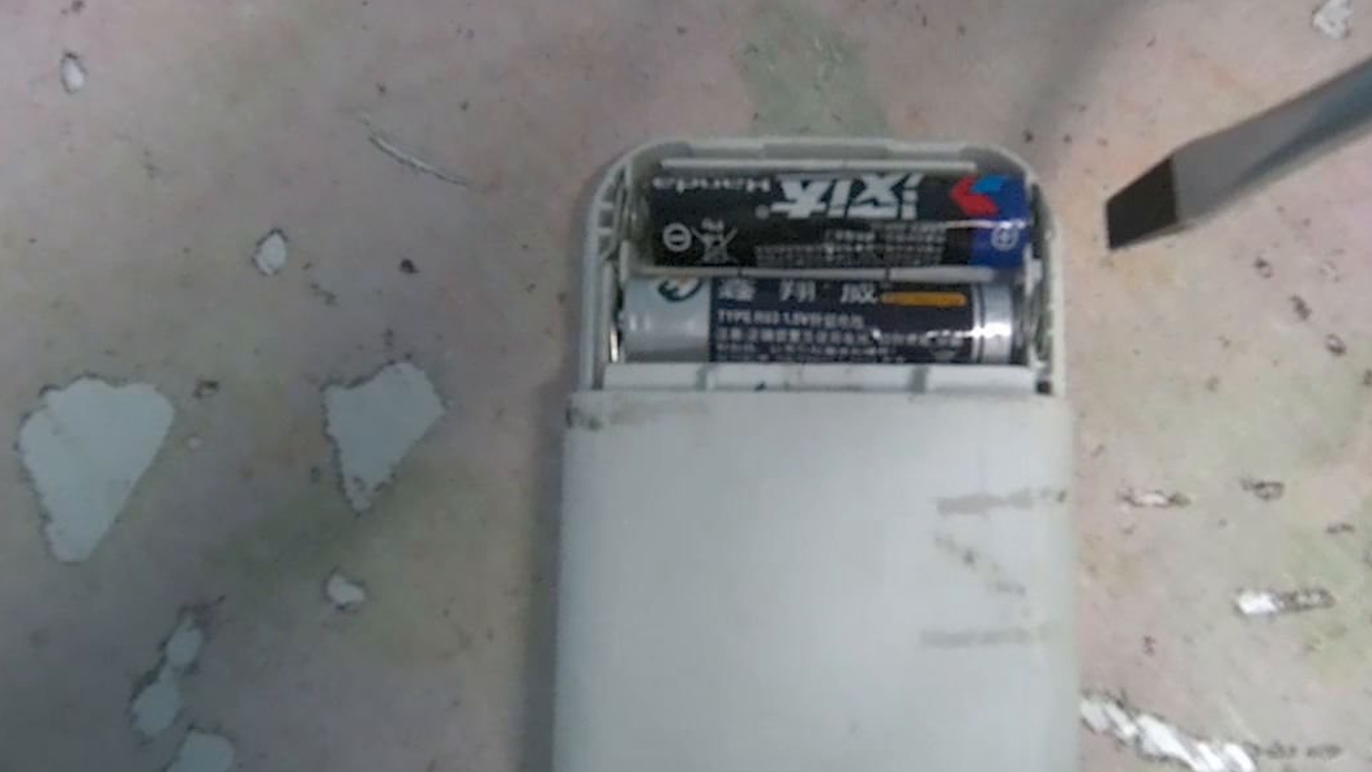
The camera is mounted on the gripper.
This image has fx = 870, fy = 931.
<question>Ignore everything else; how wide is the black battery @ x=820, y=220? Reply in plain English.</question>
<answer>Roughly 0.4in.</answer>
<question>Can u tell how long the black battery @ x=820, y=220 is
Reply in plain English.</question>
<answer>1.7in, roughly.</answer>
